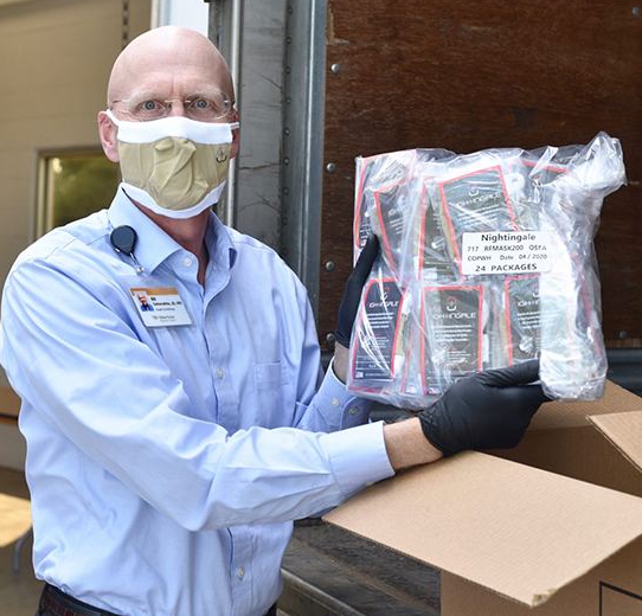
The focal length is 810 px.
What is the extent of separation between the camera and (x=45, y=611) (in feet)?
4.69

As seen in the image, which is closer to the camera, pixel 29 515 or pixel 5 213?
pixel 29 515

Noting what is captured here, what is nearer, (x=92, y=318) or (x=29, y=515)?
(x=92, y=318)

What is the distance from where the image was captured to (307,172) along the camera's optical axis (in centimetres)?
220

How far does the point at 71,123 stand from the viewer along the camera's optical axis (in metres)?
6.29

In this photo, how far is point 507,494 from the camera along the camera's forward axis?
3.18ft

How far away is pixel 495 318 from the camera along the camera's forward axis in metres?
1.12

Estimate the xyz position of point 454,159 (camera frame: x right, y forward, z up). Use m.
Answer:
(0.20, 1.20, 0.22)

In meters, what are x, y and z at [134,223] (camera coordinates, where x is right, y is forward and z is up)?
(-0.34, 1.48, 0.15)

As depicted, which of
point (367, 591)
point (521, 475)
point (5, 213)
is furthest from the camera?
point (5, 213)

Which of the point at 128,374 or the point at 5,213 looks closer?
the point at 128,374

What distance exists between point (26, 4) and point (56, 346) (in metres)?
6.02

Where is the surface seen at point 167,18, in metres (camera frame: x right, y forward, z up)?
(-0.47, 2.47, 0.88)

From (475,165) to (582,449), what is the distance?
1.46 ft

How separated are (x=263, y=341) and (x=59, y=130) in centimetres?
537

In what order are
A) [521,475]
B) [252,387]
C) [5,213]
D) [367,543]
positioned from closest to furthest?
[521,475]
[252,387]
[367,543]
[5,213]

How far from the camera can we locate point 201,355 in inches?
56.8

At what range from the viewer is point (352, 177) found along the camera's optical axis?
219cm

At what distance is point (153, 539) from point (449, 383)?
1.90ft

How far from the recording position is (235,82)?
2149mm

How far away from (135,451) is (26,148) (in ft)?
19.6

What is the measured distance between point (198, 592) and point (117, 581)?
14cm

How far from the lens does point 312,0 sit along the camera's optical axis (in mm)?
2188
